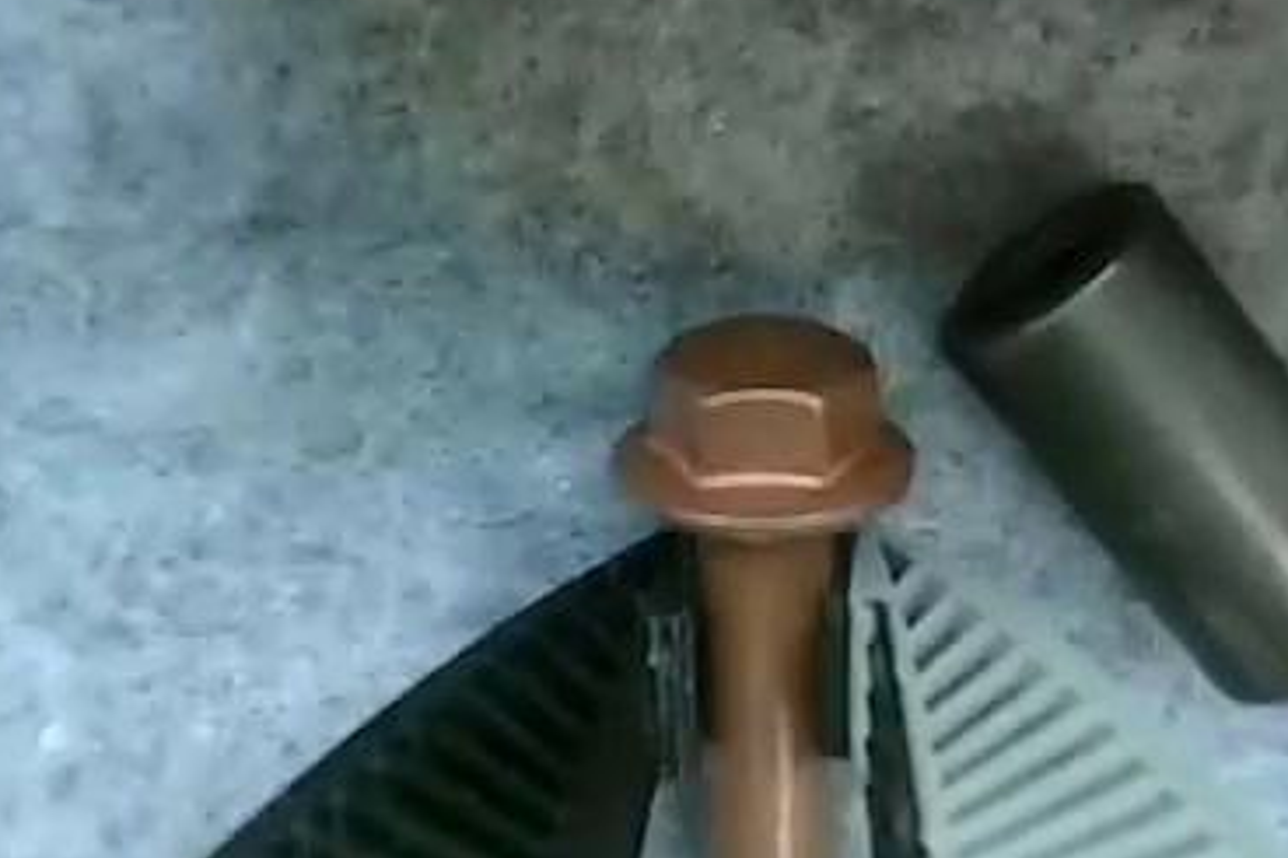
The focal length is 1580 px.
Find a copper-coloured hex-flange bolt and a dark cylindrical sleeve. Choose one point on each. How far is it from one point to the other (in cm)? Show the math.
Copper-coloured hex-flange bolt: pixel (761, 450), depth ≈ 10.0 cm
Dark cylindrical sleeve: pixel (1188, 443), depth ≈ 10.0 cm
Difference in the image plane ≈ 2.7 cm
Depth difference = 10.0 - 10.0 = 0.0 cm
Total distance = √(difference in the image plane² + depth difference²) = √(2.7² + 0.0²) = 2.7 cm
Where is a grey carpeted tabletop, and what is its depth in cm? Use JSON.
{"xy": [96, 372], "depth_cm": 10.9}
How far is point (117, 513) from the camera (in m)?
0.112
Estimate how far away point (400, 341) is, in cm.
10.8
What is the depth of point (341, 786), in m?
0.094
